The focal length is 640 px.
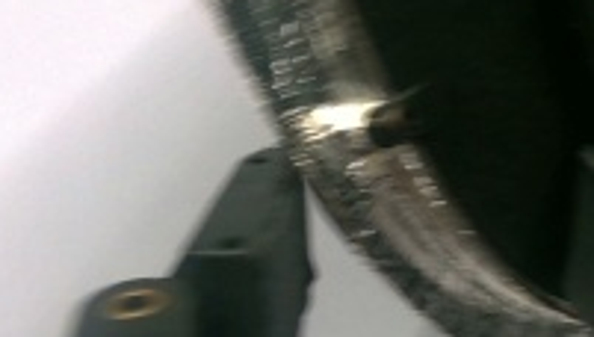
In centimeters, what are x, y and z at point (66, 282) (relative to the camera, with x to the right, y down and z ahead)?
(-5.2, 2.7, 15.7)

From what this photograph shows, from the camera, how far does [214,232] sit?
0.09 m

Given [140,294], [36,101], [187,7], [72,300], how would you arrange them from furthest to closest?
[187,7]
[36,101]
[72,300]
[140,294]

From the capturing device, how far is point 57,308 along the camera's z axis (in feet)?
0.50

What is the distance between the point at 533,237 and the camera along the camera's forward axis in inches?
3.71

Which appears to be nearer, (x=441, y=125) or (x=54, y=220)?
(x=441, y=125)

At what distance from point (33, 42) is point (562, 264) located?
6.99 inches

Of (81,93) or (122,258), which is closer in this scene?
(122,258)

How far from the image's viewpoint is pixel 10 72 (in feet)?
0.68

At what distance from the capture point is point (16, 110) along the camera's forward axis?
7.68 inches

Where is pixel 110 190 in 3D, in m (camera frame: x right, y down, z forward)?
(-0.047, 0.006, 0.174)

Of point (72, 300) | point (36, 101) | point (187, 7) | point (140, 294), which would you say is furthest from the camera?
point (187, 7)

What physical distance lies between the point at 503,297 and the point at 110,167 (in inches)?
4.65

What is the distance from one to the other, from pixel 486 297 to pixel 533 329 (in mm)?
11

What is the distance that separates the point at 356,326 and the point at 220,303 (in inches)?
2.82

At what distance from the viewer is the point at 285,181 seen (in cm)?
10.0

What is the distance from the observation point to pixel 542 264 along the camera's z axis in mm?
95

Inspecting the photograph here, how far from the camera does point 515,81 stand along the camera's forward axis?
0.304ft

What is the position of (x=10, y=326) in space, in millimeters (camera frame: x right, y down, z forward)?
(-62, 35, 150)

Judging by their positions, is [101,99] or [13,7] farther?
[13,7]

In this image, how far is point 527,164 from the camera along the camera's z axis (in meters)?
0.09

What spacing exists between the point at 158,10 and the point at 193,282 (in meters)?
0.16

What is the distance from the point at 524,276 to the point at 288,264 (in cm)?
3.6
